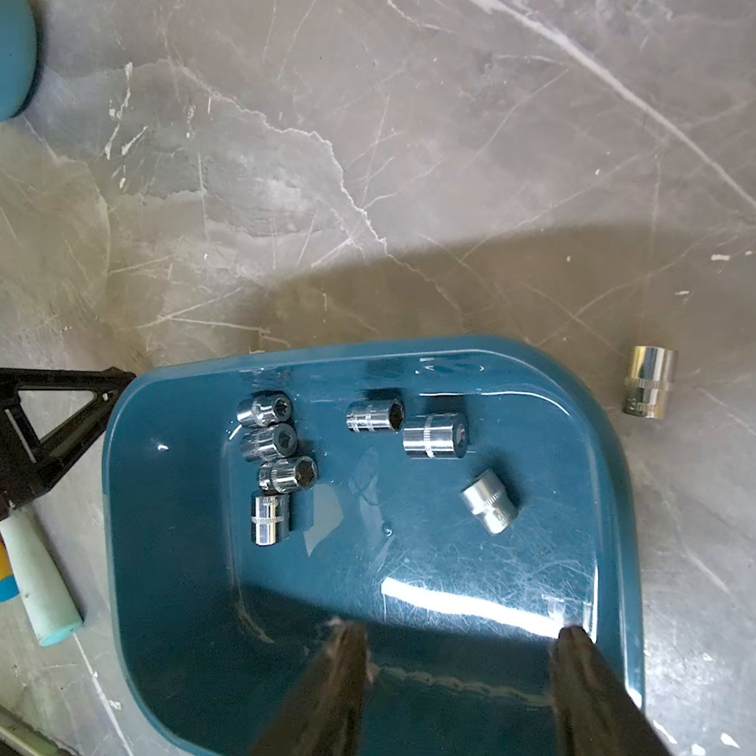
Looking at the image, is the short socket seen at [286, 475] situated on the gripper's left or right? left
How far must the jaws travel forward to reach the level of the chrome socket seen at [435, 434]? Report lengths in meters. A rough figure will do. 0.11 m
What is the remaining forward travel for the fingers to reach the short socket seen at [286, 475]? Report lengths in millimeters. 130 mm
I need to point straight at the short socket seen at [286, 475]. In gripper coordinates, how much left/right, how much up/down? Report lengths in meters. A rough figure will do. 0.09 m to the left; 0.05 m down
